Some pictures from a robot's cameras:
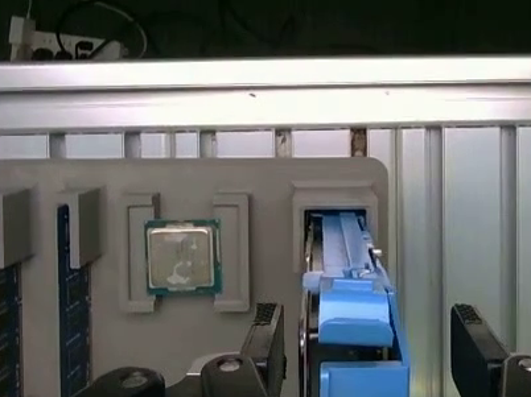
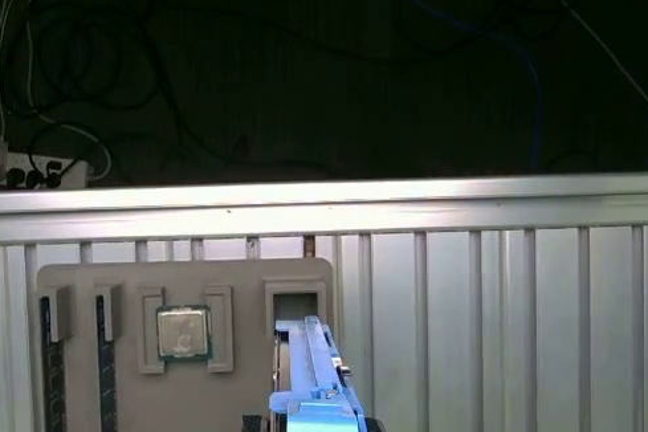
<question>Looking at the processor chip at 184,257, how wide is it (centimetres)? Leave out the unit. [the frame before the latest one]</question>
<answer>3.7</answer>
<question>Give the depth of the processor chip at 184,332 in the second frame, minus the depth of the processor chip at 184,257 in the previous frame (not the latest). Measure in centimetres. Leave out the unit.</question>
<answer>9.7</answer>
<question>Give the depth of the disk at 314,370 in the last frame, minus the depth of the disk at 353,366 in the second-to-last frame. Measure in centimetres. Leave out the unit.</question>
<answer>5.4</answer>
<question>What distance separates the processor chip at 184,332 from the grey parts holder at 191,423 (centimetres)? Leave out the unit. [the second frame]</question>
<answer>6.8</answer>
